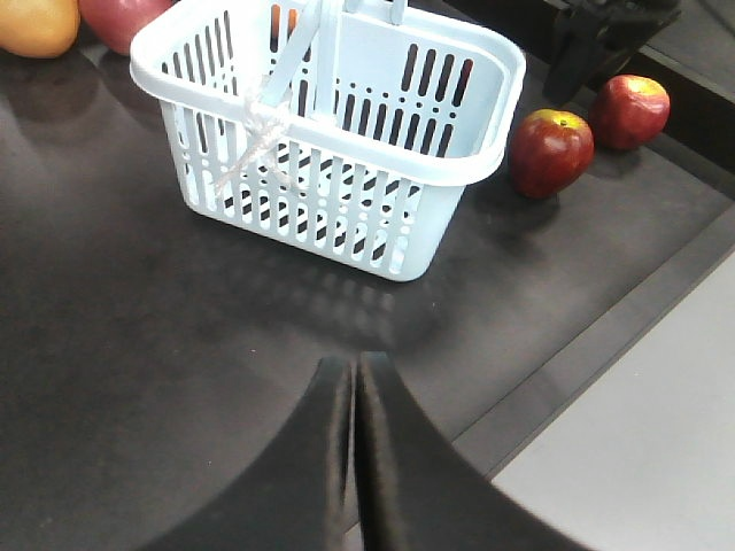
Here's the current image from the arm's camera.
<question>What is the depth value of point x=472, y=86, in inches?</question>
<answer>I'd say 19.0 in.</answer>
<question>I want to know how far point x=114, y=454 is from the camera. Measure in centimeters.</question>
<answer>Somewhere near 35.3 cm.</answer>
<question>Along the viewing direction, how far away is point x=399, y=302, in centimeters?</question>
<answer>45.7 cm.</answer>
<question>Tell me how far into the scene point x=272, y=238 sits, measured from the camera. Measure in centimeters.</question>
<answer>About 47.5 cm.</answer>
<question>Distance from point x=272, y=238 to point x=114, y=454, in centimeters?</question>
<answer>Around 19.9 cm.</answer>
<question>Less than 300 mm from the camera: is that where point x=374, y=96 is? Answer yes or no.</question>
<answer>no</answer>
